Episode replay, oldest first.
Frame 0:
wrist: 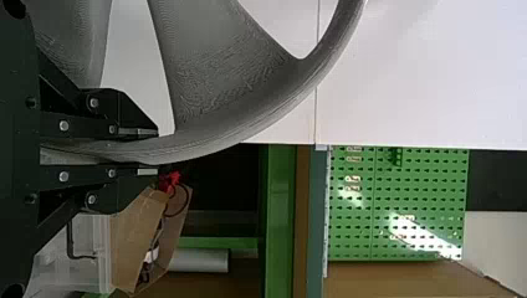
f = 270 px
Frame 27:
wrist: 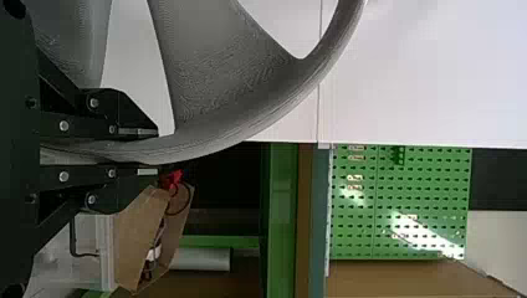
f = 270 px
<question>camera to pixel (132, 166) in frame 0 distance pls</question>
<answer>13.7 cm</answer>
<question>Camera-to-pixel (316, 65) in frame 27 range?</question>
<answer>14.6 cm</answer>
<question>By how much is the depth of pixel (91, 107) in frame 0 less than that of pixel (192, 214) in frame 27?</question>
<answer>122.6 cm</answer>
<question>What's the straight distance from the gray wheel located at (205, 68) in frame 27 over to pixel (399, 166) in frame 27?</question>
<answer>140.0 cm</answer>
